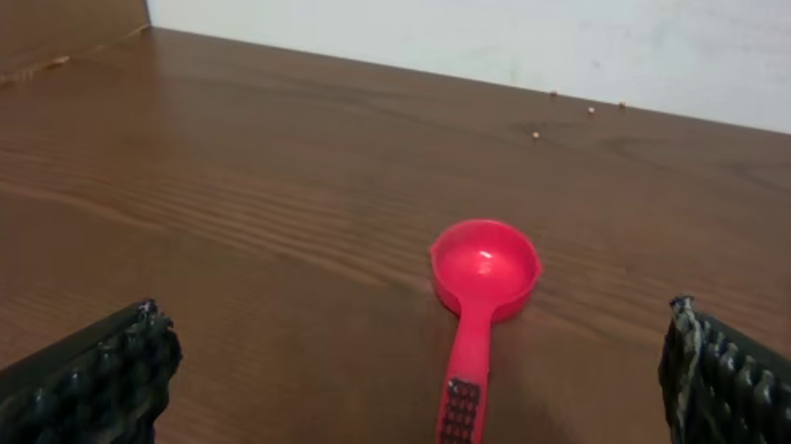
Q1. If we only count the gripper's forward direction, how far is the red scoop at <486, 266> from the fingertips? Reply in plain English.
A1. About 7.3 inches, forward only.

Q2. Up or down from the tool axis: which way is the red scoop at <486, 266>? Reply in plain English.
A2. The gripper should go down.

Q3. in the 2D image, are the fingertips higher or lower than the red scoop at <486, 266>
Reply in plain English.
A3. In the 2D image, the fingertips appear lower than the red scoop at <486, 266>.

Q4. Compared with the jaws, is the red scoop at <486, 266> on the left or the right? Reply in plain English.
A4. Right for the red scoop at <486, 266>.

